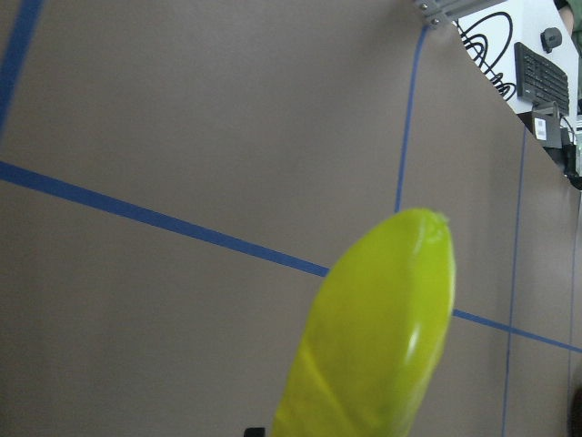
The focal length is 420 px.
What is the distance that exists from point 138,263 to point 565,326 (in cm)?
103.9

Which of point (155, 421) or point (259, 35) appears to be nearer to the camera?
point (155, 421)

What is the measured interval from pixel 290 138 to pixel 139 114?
0.144m

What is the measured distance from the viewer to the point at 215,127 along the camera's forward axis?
0.337m

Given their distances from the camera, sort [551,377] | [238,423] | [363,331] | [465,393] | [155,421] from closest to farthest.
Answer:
[363,331] < [155,421] < [238,423] < [465,393] < [551,377]

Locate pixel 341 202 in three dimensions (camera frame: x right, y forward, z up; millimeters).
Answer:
(53, 441, 19)

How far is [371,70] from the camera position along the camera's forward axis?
1.579ft

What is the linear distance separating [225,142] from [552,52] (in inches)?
55.69

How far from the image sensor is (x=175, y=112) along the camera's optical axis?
31.3cm

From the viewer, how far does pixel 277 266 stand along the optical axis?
37.9 centimetres

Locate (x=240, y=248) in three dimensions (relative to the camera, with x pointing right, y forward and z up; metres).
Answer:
(-0.042, 0.352, -0.024)

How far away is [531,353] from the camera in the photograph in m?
0.821

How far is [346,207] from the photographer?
1.466 ft

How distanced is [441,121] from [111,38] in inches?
17.89

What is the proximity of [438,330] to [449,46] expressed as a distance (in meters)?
0.583

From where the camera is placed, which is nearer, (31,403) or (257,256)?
(31,403)

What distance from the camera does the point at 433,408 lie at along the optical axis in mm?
560

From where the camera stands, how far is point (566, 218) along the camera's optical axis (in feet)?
3.288

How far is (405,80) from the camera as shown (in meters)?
0.529

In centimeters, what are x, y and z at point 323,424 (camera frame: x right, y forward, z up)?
(1.0, 13.2, -6.4)

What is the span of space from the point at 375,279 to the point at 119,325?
206 millimetres

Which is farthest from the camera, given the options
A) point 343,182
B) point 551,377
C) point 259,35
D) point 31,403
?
point 551,377

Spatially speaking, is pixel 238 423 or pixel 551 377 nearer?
pixel 238 423
